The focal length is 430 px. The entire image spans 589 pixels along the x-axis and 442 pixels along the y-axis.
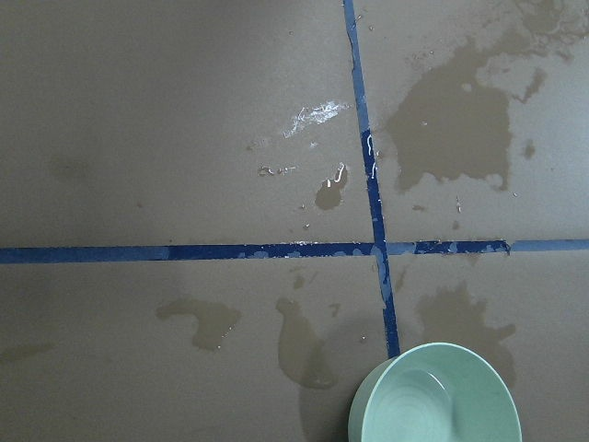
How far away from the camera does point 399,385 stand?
308 millimetres

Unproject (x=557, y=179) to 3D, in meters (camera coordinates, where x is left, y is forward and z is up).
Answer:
(-0.252, 0.411, 0.043)

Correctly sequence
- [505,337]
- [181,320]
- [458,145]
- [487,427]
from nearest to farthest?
[181,320] → [487,427] → [505,337] → [458,145]

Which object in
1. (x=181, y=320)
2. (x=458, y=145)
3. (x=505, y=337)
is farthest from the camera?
(x=458, y=145)

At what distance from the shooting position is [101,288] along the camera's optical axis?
268mm

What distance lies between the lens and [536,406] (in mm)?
344

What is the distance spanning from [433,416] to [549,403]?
0.115 metres

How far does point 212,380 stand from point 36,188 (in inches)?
6.52

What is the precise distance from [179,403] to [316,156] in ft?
0.658

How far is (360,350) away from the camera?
0.311m

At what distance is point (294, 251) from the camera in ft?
1.027

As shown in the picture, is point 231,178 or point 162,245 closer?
point 162,245

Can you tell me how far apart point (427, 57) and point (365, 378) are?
0.289 meters

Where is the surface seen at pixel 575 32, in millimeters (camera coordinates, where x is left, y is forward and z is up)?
(-315, 476, 214)

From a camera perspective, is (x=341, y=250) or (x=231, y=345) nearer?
(x=231, y=345)

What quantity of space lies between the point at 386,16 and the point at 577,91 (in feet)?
0.753

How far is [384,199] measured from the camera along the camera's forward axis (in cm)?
34.6

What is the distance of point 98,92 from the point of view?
0.297 m

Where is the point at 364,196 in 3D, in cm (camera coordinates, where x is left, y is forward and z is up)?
(-5.6, 34.2, 2.1)

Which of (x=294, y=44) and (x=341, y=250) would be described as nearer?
(x=341, y=250)

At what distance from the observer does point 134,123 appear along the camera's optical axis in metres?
0.299

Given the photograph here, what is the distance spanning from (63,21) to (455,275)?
35.1cm

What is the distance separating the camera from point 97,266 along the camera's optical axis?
271mm
